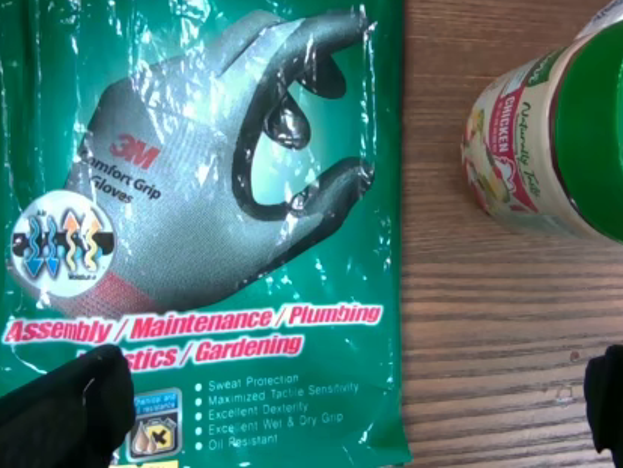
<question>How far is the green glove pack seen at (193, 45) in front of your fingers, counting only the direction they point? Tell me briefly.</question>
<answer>9 cm forward.</answer>
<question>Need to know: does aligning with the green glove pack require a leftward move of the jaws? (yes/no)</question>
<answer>yes</answer>
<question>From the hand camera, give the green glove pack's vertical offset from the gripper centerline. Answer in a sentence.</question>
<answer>The green glove pack is 5 cm up.</answer>
